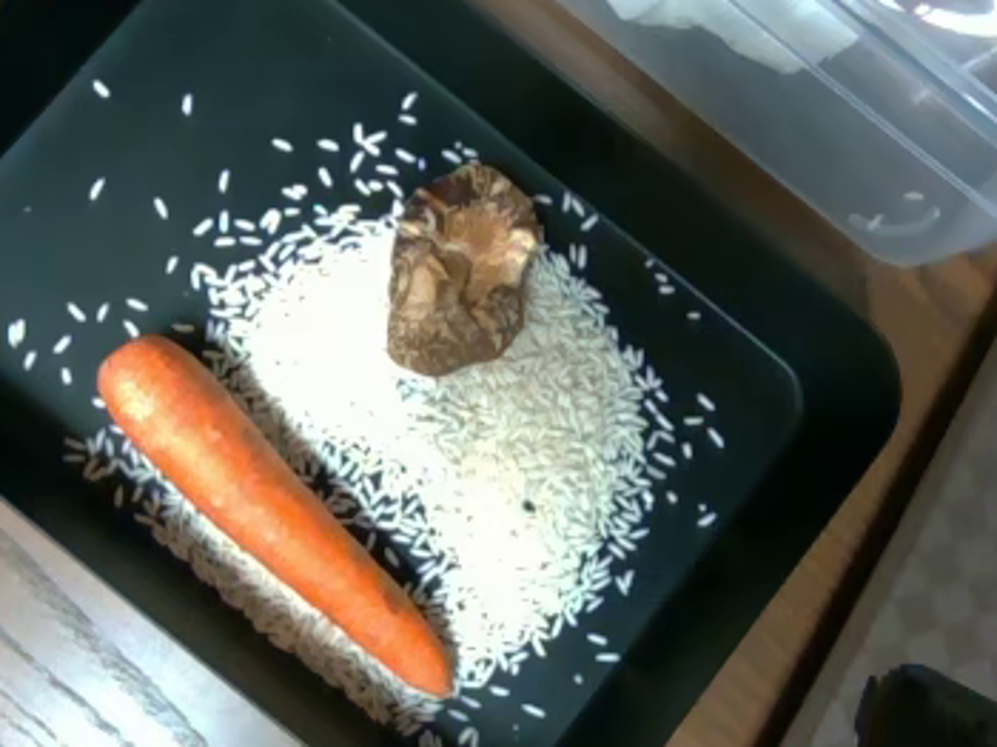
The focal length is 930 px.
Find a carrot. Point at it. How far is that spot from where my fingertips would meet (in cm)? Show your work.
Where the fingertips would meet: at (418, 720), depth ≈ 9.5 cm
Carrot: at (178, 414), depth ≈ 25.3 cm
Ahead = object depth − fingertip depth = 25.3 − 9.5 = 15.8 cm
Right of the fingertips ≈ -6.7 cm
Down from the fingertips ≈ -2.8 cm
Straight-line distance = √(ahead² + right² + down²) = √(15.8² + (-6.7)² + (-2.8)²) = 17.4 cm
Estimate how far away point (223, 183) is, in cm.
29.0
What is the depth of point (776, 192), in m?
0.302
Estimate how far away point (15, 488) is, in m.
0.261
